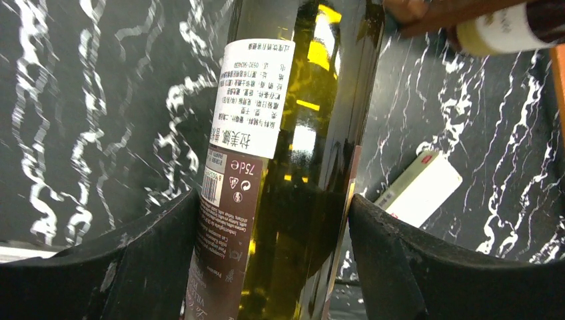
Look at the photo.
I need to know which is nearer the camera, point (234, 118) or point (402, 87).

In this photo, of point (234, 118) and point (402, 87), the one closer to the camera is point (234, 118).

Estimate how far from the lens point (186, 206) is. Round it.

The depth at point (186, 206) is 12 centimeters.

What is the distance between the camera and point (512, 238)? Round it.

From the look of it, point (512, 238) is 44 centimeters from the camera.

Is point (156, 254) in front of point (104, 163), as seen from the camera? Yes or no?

Yes.

